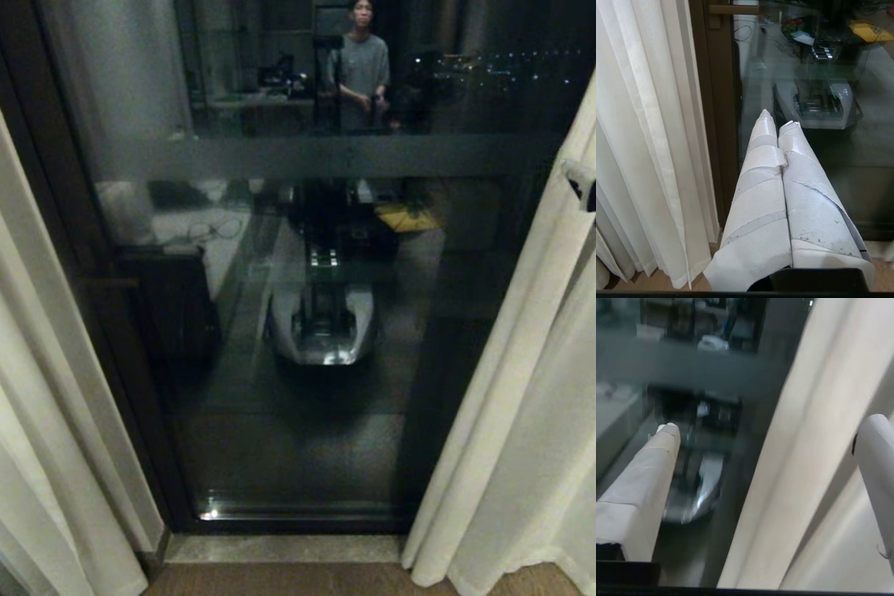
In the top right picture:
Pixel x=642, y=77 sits 53.9 centimeters from the camera.
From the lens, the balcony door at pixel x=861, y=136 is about 90.6 centimeters away.
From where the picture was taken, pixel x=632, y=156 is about 64.8 centimeters away.
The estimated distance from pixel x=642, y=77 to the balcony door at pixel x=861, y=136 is 71.2 centimeters.
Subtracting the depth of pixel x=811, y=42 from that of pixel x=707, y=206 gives 31.5 centimeters.
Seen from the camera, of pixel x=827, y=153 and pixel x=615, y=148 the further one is pixel x=827, y=153.
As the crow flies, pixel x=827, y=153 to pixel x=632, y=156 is 64.8 centimeters.
